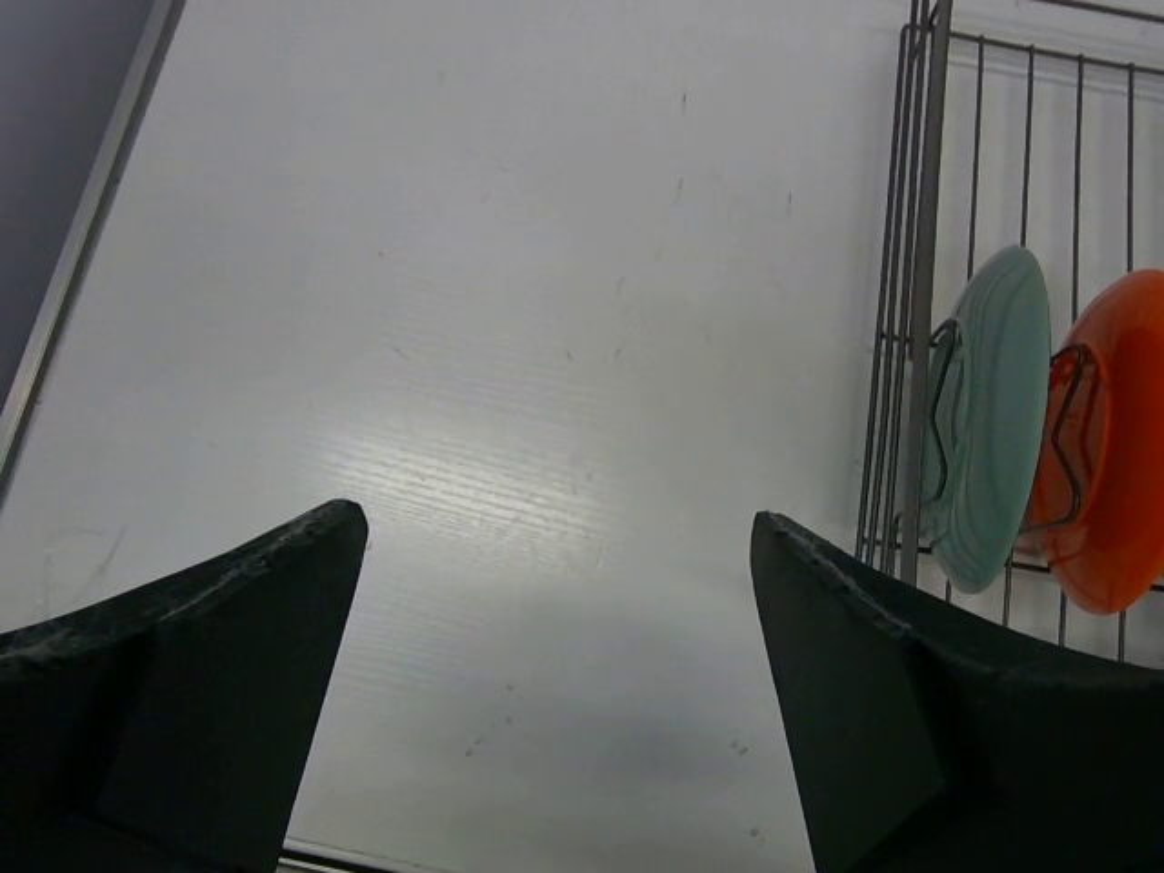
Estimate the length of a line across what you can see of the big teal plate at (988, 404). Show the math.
Actual size ~ 13.6 cm
Edges: (973, 592), (996, 255)
Apparent size = sqrt((996 - 973)**2 + (592 - 255)**2) = 338 px
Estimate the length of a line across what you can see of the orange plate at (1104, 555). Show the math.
Actual size ~ 13.6 cm
Edges: (1097, 299), (1097, 612)
Apparent size = 612 - 299 = 313 px
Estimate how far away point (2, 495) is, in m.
0.359
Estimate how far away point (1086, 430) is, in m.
0.289
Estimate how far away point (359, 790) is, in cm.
34.2
